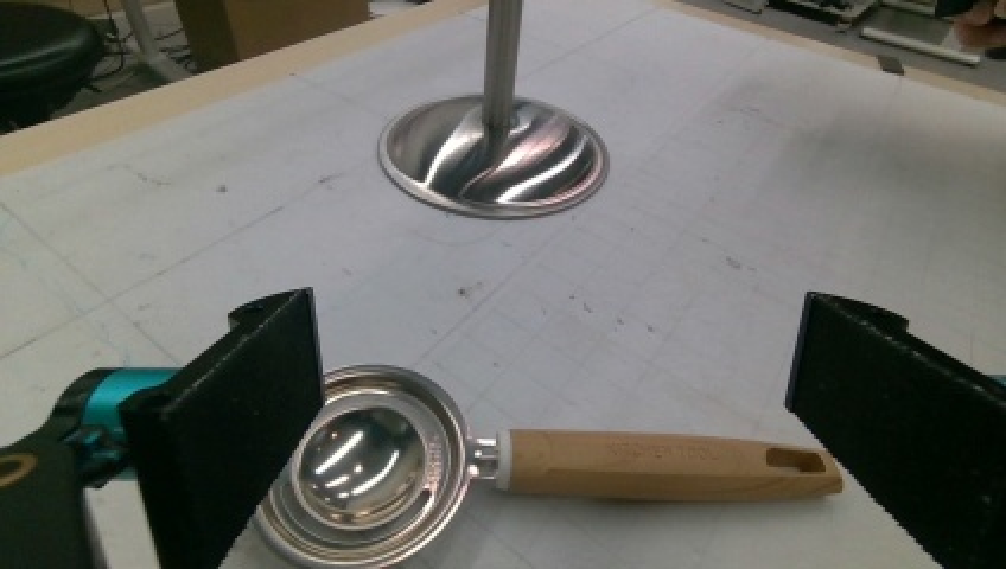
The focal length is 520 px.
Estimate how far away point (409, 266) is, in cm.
25.0
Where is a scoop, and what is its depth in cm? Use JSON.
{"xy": [364, 496], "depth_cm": 16.1}
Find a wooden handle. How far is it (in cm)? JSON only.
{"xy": [568, 463], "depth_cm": 16.5}
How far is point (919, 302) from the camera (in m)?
0.263
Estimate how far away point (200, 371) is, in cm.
6.5
